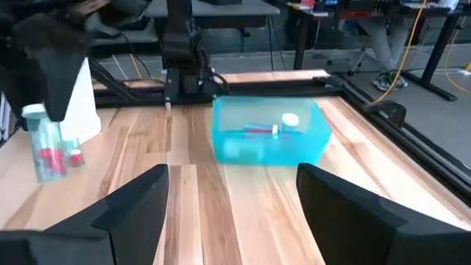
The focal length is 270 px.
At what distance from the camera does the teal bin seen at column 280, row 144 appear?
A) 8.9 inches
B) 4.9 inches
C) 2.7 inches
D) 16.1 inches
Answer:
D
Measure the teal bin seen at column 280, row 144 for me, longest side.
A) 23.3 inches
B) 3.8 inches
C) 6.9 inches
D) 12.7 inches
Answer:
C
